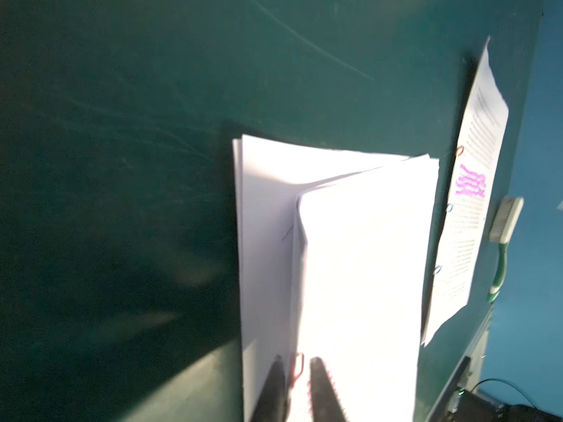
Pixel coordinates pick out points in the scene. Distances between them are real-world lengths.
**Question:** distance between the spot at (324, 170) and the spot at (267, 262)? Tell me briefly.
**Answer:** It comes to 51 mm.

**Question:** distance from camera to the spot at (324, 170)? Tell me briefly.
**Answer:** 120 mm from the camera.

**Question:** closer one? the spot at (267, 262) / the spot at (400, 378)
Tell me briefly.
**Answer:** The spot at (267, 262) is in front.

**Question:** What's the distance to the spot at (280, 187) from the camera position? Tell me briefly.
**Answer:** About 105 mm from the camera.

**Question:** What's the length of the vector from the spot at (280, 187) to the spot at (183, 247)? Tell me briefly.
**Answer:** About 45 mm.

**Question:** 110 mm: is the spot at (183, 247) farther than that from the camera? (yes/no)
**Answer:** No

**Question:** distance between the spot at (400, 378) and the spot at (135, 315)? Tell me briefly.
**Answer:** Around 262 mm.

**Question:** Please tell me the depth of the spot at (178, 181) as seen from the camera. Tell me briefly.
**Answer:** Approximately 81 mm.

